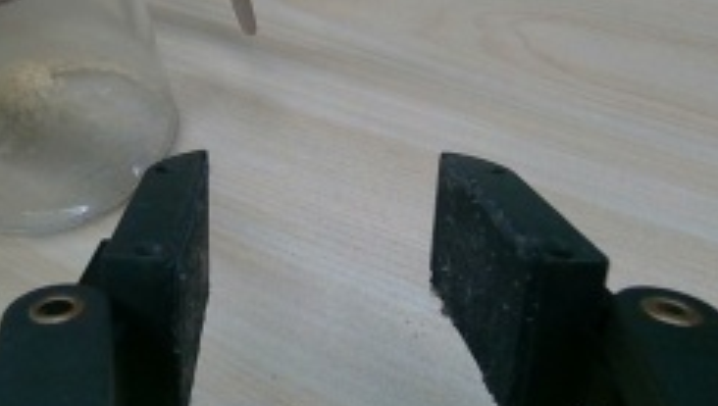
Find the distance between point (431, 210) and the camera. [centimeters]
18.5
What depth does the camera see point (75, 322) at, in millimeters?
63
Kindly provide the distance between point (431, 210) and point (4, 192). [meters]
0.117
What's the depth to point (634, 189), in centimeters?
19.0
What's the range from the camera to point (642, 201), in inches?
7.4
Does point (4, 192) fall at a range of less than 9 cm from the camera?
No.
